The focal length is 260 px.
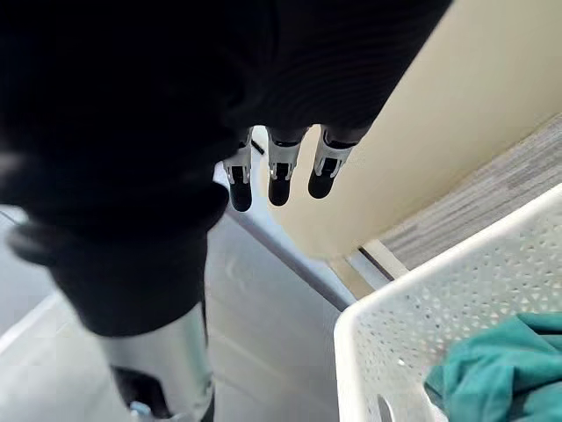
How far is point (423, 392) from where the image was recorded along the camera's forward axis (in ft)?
0.84

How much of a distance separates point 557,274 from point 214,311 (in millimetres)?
329

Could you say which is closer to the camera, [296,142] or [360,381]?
[296,142]

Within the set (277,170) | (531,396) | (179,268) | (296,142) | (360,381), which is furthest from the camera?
(360,381)

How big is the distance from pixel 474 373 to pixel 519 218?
0.12 m

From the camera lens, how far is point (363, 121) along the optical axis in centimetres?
7.4

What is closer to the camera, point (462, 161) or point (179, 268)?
point (179, 268)

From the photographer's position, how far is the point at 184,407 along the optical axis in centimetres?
6.1

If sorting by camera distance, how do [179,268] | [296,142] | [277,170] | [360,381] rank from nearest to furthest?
[179,268] < [296,142] < [277,170] < [360,381]

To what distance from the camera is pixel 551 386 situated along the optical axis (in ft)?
0.56

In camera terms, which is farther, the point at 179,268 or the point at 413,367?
the point at 413,367

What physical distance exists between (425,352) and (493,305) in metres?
0.07

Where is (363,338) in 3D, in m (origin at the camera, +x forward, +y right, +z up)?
(0.270, 0.092, -0.119)

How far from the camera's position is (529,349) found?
19.1 cm

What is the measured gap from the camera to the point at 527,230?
19.9 centimetres

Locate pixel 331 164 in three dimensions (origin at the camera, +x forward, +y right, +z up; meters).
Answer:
(0.132, 0.029, 0.029)

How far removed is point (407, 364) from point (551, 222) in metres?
0.18

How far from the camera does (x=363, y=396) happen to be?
22.1 centimetres

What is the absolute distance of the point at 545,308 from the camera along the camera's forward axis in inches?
8.10

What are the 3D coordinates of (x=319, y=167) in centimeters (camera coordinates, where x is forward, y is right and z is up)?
(13.9, 2.4, 2.9)

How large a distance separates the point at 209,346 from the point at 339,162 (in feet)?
0.87

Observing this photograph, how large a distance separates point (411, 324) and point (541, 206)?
0.14 meters

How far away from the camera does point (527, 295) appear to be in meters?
0.21
